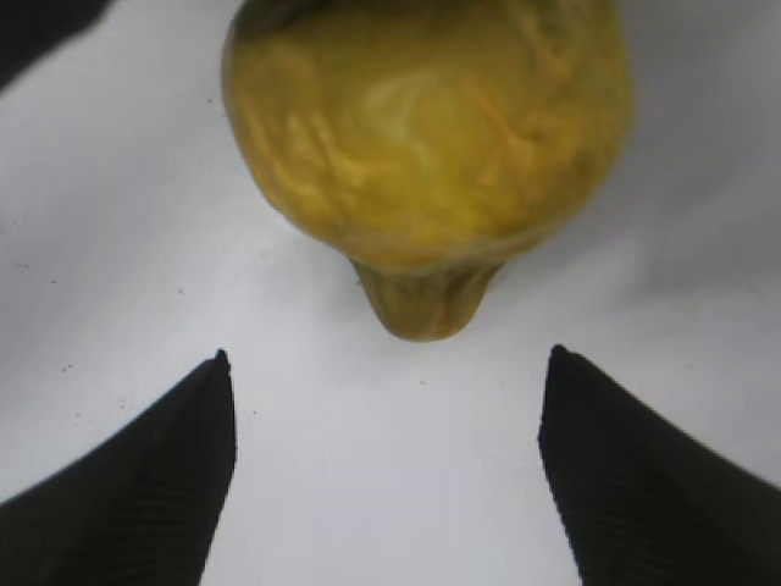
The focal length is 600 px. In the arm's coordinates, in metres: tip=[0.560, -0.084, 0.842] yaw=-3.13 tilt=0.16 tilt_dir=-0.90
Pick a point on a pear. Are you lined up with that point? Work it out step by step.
Pear: pixel (427, 159)
Where the gripper would land: (395, 347)
Gap right in the picture ≈ 0.008 m
Gap up in the picture ≈ 0.050 m
Picture right, in the arm's axes = (cos(yaw), sin(yaw)) = (cos(-3.13), sin(-3.13)) = (-1.000, -0.012)
Picture up, in the arm's axes = (-sin(yaw), cos(yaw)) = (0.012, -1.000)
Move = gap right * picture right + gap up * picture up = 0.008 * (-1.000, -0.012) + 0.050 * (0.012, -1.000) = (-0.007, -0.050) m
Goal = tip + move = (0.560, -0.084) + (-0.007, -0.050) = (0.553, -0.134) m
Distance to move = sqrt((-0.007)^2 + (-0.050)^2) = 0.050 m
Lined up (within 0.02 m)? 0.050 >= 0.02, so no
